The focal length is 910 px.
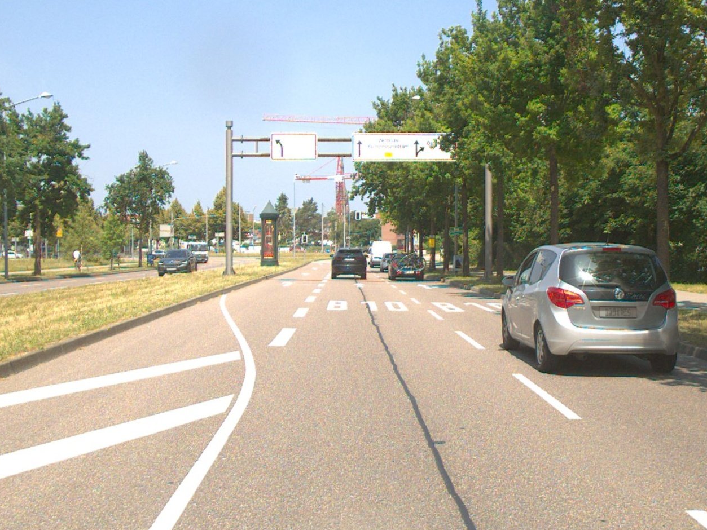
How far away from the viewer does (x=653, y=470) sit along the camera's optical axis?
638cm

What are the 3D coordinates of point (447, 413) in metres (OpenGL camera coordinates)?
(0.89, -1.34, -8.66)

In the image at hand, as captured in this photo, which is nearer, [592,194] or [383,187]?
[592,194]

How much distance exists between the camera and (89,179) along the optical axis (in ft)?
194

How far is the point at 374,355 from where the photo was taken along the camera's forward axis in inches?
519

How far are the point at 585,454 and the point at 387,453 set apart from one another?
4.89 ft

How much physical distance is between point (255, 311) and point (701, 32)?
1161 cm

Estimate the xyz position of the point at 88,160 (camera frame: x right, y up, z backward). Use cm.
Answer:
(-1740, 657, -6043)

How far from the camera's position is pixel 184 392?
31.9 ft

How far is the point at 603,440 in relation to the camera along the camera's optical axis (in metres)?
7.40

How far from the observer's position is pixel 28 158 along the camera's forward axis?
49.4 meters

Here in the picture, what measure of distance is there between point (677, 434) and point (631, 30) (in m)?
11.5

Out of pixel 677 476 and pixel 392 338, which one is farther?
pixel 392 338

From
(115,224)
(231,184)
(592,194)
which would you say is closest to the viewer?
(231,184)

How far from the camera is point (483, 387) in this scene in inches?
404

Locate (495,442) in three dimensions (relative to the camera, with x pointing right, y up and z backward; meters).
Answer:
(1.13, -1.34, -7.22)

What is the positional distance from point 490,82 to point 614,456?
881 inches

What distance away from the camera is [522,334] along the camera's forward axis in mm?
13150

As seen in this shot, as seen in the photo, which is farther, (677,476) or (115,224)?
(115,224)

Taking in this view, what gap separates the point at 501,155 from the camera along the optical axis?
34.6m

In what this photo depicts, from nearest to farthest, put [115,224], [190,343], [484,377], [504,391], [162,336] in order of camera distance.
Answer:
[504,391] < [484,377] < [190,343] < [162,336] < [115,224]

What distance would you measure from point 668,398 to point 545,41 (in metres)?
20.0

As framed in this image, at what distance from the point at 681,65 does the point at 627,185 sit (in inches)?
1091
